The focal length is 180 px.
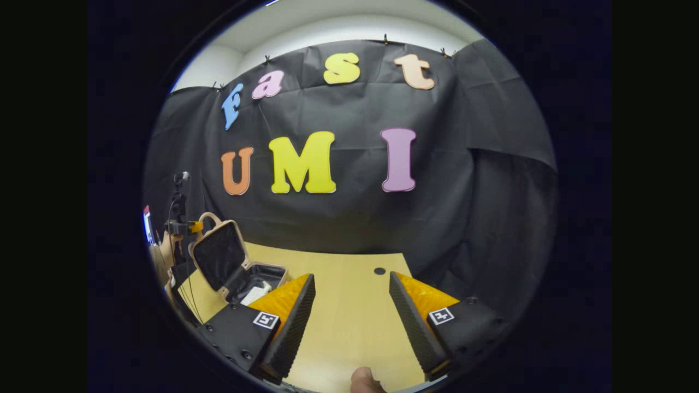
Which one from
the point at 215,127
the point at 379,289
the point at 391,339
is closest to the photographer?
the point at 391,339

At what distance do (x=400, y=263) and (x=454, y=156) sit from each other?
2.154 feet

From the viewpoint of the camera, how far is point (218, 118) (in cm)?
82.1

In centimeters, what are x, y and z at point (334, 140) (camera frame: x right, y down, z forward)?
(-5.3, -37.3, 74.8)

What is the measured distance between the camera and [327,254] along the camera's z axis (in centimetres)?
93.5

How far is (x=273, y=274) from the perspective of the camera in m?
0.68

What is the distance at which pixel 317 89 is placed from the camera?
67.6 cm

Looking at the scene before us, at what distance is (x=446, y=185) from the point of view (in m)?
0.78

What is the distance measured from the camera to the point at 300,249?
0.97 metres

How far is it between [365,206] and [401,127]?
17.44 inches

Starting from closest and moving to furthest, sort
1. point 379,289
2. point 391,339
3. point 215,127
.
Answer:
1. point 391,339
2. point 379,289
3. point 215,127

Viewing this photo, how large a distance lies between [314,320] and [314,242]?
0.49 meters

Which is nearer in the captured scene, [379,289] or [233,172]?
[379,289]

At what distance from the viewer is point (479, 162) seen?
0.71m

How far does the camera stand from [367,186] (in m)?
0.79

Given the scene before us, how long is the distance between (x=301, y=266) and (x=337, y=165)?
1.887 ft

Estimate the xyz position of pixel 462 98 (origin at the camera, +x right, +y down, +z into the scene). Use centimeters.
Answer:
(61.3, -68.4, 60.5)

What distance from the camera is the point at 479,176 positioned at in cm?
73.7

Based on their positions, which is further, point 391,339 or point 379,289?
point 379,289

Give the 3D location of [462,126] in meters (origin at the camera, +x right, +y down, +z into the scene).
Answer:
(0.591, -0.496, 0.671)

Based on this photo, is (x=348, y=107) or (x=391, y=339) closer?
(x=391, y=339)

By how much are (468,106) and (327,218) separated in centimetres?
100.5

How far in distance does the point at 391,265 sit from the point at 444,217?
0.38m
